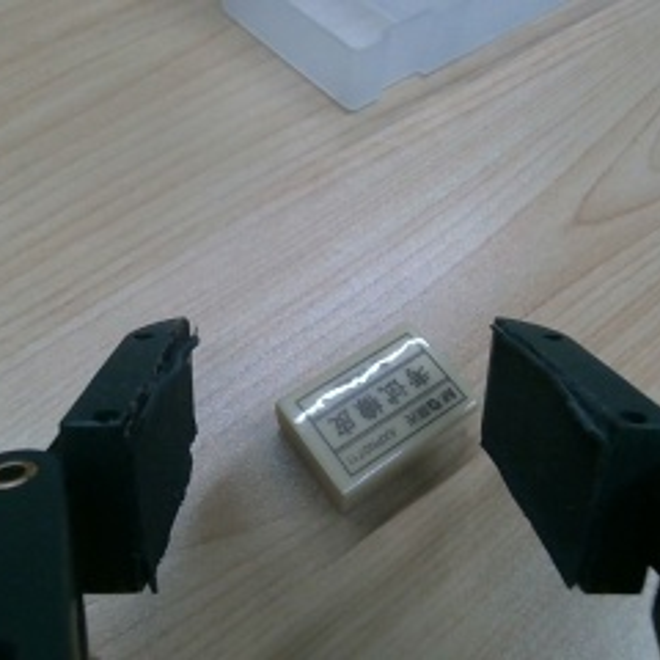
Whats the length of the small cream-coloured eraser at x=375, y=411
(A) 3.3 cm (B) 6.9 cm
A

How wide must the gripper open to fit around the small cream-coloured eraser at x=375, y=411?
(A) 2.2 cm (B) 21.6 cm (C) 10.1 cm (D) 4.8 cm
A

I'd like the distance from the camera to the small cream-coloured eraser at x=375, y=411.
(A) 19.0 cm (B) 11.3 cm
B

